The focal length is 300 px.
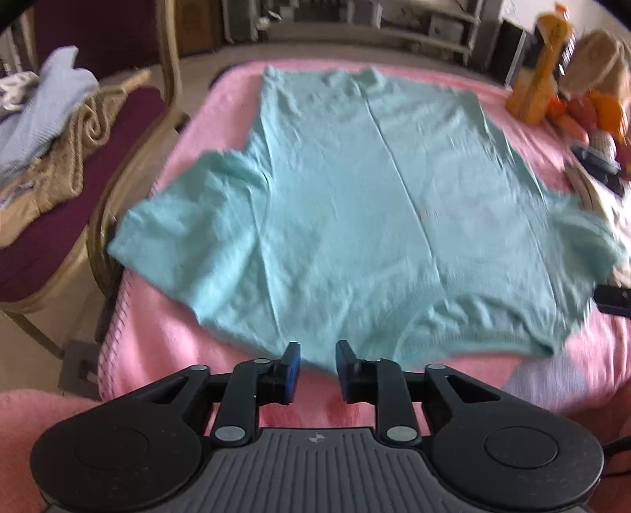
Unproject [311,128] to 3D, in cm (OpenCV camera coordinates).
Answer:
(-0.9, -17.1, 30.7)

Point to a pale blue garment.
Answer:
(43,102)

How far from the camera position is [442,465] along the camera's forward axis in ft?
0.152

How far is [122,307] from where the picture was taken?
186 mm

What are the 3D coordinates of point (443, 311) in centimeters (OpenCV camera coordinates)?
(8.9, 2.5, 19.4)

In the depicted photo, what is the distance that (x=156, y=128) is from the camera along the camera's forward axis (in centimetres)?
29.3

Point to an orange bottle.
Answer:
[540,82]

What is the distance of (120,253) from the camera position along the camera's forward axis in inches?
8.13

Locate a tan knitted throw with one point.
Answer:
(75, 158)

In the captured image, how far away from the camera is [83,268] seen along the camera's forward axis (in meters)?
0.212

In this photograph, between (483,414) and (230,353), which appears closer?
(483,414)

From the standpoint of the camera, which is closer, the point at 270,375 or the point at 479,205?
the point at 270,375

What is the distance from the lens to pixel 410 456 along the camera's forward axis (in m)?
0.051

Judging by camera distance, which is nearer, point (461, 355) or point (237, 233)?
point (461, 355)

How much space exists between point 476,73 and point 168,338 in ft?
8.309

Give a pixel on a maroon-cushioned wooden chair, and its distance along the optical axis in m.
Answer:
[118, 118], 0.240 m

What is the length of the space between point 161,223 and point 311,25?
7.276 ft

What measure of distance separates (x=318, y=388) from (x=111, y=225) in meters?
0.239

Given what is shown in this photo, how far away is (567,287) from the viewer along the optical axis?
0.210m

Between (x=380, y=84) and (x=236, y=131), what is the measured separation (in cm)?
25.6

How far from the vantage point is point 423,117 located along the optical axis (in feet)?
1.134
